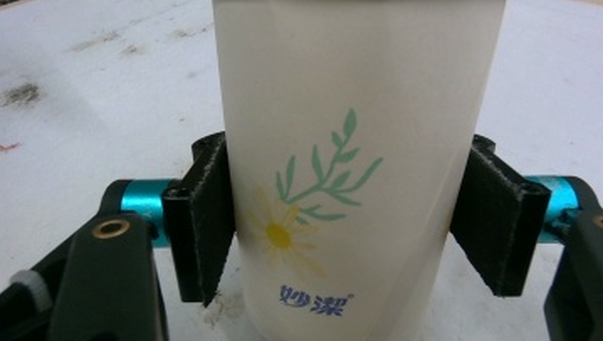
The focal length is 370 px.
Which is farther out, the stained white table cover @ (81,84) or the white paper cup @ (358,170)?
The stained white table cover lies farther out.

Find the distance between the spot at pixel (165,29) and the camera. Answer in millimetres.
292 millimetres from the camera.

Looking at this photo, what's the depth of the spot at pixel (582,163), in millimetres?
Close to 159 millimetres.

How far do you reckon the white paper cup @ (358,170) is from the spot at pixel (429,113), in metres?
Close to 0.016 metres.

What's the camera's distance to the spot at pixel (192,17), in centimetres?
Around 30.4 centimetres.

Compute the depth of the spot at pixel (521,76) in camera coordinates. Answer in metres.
Estimated at 0.210 metres.

